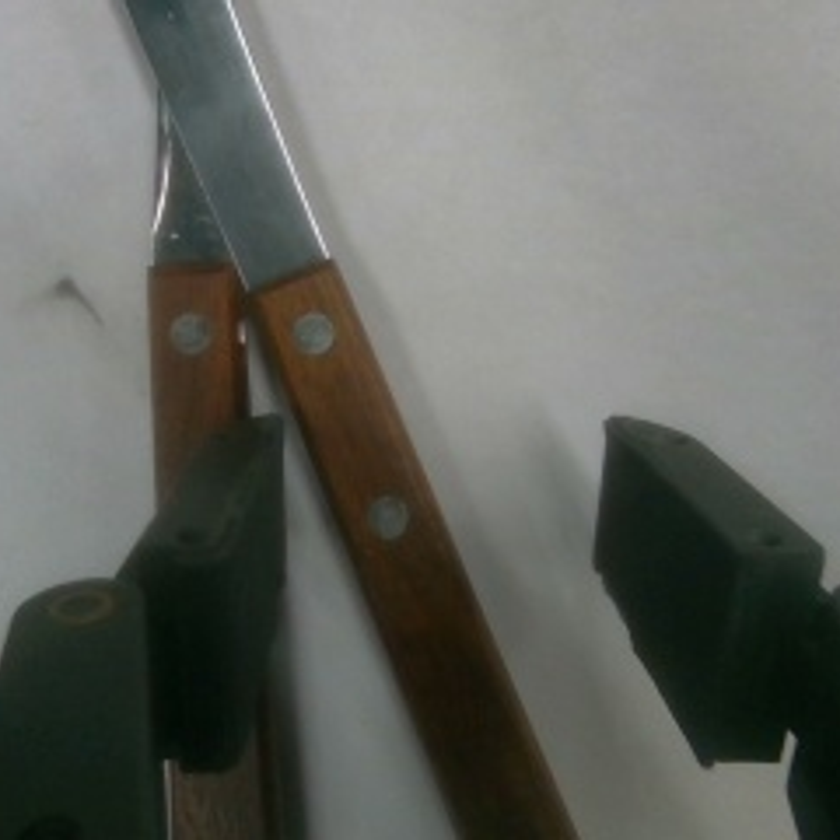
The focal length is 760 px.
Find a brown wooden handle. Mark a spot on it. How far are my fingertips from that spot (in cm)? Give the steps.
Where the fingertips would meet: pixel (433, 464), depth ≈ 11.2 cm
Brown wooden handle: pixel (463, 708), depth ≈ 10.1 cm
Forward = object depth − fingertip depth = 10.1 − 11.2 = -1.1 cm
Right of the fingertips ≈ 0.3 cm
Down from the fingertips ≈ 3.2 cm
Distance = √(forward² + right² + down²) = √((-1.1)² + 0.3² + 3.2²) = 3.4 cm
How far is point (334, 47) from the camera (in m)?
0.120
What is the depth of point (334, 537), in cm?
11.9
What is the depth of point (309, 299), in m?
0.104
